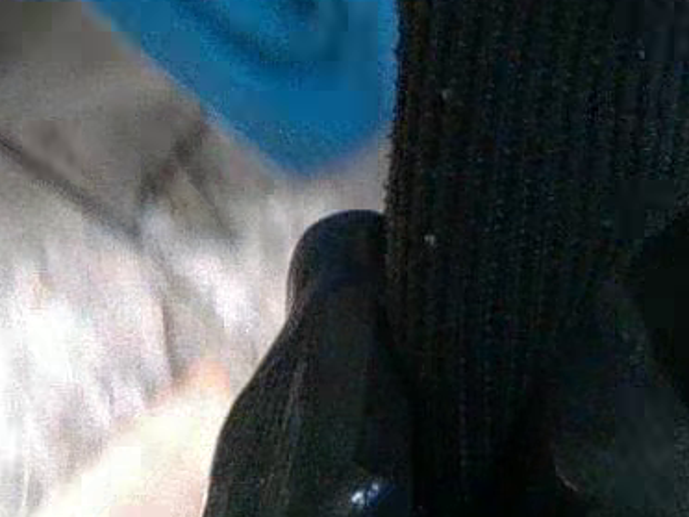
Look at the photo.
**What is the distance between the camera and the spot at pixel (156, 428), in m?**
1.094

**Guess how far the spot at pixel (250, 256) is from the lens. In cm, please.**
117.7

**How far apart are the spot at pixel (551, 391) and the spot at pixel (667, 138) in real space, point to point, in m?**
0.022

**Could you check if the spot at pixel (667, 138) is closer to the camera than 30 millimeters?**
No.

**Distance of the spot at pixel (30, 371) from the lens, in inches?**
48.7

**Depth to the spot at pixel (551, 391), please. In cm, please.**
6.1

